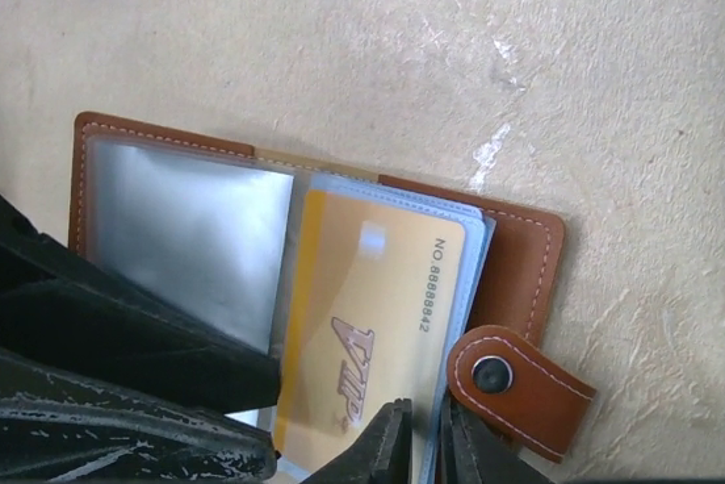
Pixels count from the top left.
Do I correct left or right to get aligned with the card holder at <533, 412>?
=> Right.
